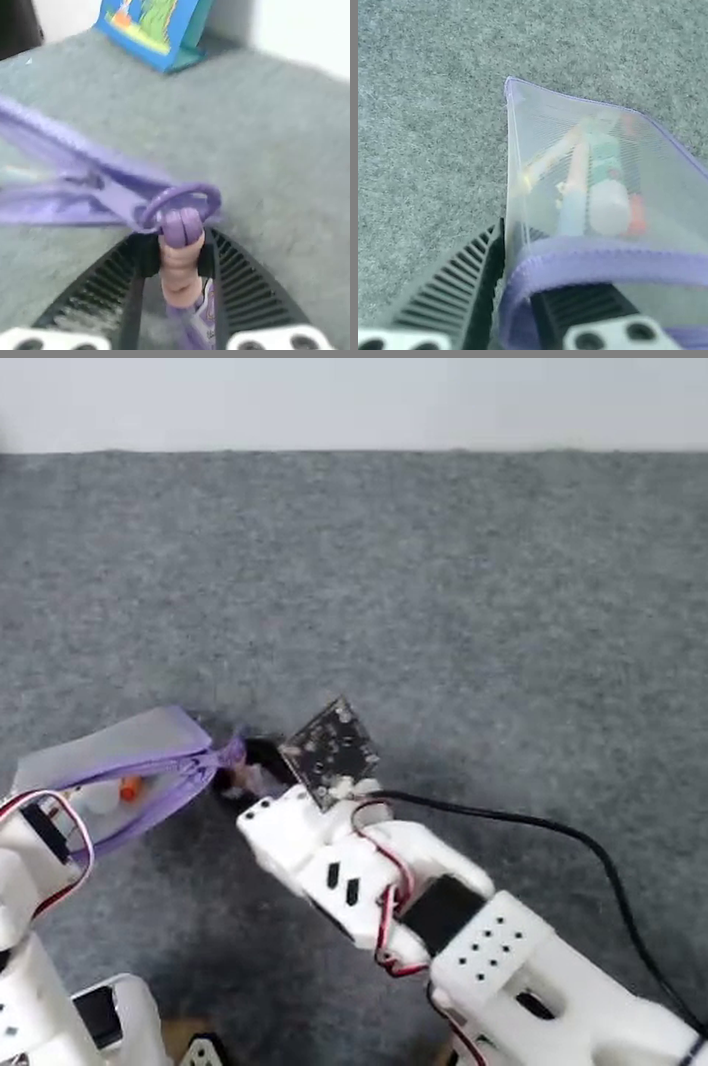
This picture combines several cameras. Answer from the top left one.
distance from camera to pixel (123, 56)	516mm.
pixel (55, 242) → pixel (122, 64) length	313mm.
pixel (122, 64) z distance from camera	500mm.
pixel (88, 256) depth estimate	268mm.
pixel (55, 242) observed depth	281mm.
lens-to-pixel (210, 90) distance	426mm.
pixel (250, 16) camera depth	485mm.
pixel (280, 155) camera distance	329mm.
